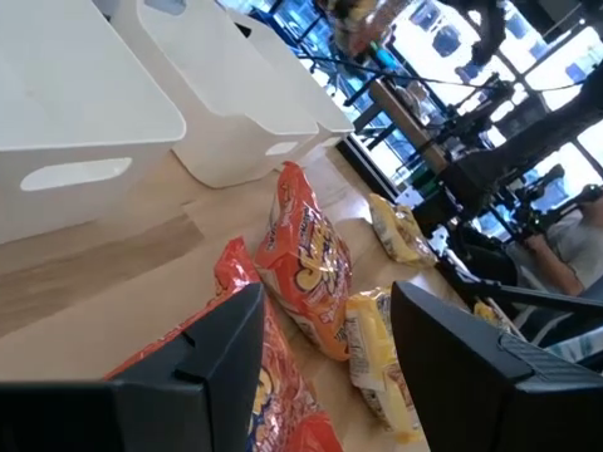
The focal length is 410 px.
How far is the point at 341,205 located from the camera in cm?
58.4

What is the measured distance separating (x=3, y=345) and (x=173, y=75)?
0.24 metres

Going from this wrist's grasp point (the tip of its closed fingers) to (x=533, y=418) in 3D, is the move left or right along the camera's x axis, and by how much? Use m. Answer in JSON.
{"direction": "right", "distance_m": 0.024}

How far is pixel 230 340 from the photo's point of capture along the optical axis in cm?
7.0

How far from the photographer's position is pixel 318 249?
316 mm

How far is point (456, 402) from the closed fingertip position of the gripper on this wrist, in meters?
0.04

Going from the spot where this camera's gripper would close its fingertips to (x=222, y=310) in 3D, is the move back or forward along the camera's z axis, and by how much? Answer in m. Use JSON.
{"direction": "back", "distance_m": 0.025}

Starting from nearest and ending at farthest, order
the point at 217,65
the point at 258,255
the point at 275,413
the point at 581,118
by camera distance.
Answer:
1. the point at 275,413
2. the point at 258,255
3. the point at 217,65
4. the point at 581,118

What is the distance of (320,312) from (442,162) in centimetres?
190.4

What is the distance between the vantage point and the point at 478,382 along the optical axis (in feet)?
0.21

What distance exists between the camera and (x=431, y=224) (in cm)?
73.7

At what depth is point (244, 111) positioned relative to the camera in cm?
46.6

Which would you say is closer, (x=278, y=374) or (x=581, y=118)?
(x=278, y=374)

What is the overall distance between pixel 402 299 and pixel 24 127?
0.872 ft

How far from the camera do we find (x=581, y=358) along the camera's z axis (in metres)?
0.71

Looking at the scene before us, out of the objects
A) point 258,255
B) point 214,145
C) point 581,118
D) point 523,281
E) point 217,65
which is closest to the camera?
point 258,255

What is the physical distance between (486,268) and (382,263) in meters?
2.28

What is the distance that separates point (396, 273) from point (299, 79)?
0.30 m

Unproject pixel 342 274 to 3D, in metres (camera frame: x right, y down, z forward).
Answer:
(0.034, 0.041, 0.344)

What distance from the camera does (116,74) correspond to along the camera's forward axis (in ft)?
0.81

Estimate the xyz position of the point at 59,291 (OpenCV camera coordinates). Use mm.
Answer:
(-126, 34, 206)

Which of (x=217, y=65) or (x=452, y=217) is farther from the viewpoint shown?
(x=452, y=217)

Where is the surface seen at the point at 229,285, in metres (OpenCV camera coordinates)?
(-0.038, 0.031, 0.212)

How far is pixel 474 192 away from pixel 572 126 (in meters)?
0.17

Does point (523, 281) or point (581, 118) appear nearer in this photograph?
point (581, 118)

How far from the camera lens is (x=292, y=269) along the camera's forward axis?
0.29 meters

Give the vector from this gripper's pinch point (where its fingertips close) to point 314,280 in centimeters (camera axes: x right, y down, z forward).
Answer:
(0.3, 2.0, 19.0)
